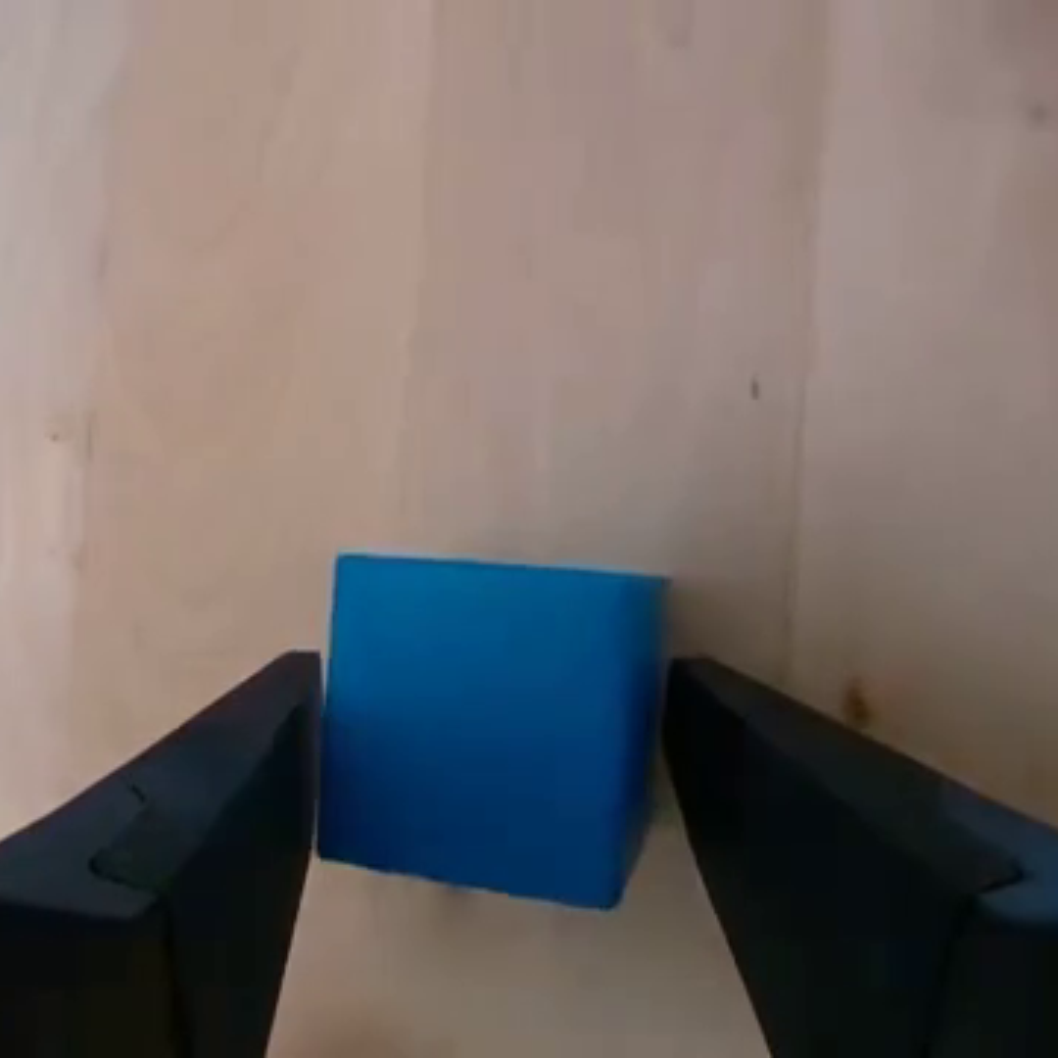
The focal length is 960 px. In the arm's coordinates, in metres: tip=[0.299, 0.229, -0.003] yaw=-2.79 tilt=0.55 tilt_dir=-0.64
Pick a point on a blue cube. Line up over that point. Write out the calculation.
Blue cube: pixel (495, 721)
Spot straight below the gripper: (510, 705)
Error right in the image ~ 0.004 m
Error up in the image ~ 0.000 m
Image right, in the arm's axes = (cos(yaw), sin(yaw)) = (cos(-2.79), sin(-2.79)) = (-0.939, -0.344)
Image up, in the arm's axes = (-sin(yaw), cos(yaw)) = (0.344, -0.939)
Move = error right * image right + error up * image up = 0.004 * (-0.939, -0.344) + 0.000 * (0.344, -0.939) = (-0.004, -0.001) m
Goal = tip + move = (0.299, 0.229) + (-0.004, -0.001) = (0.295, 0.228) m
Length of the move = sqrt((-0.004)**2 + (-0.001)**2) = 0.004 m
Already lined up (within 0.02 m)? 0.004 < 0.02, so yes
